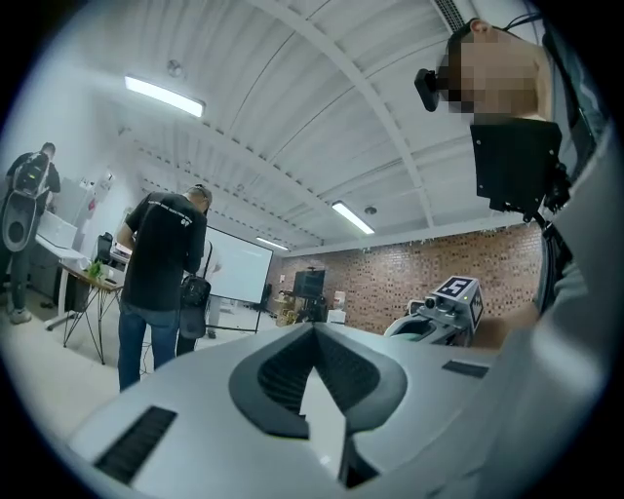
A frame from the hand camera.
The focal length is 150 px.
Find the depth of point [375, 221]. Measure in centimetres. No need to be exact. Approx. 397 cm.
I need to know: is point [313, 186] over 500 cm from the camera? No.
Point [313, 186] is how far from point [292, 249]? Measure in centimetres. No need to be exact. Approx. 431 cm.
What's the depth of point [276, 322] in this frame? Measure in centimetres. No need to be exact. Approx. 477 cm.
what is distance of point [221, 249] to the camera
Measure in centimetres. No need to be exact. Approx. 225 cm.
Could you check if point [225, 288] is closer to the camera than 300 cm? Yes.
